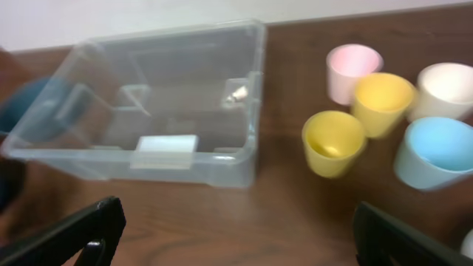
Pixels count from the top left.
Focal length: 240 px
Input: Which way, right or left, should the view swing so the shot moves off the yellow cup at (334, 140) and onto the white cup at (446, 77)?
Output: right
Input: To list the white cup at (446, 77) ahead of the yellow cup at (334, 140) when naming things across the image from one edge to the other, which edge, left or right, do you begin at?
Output: right
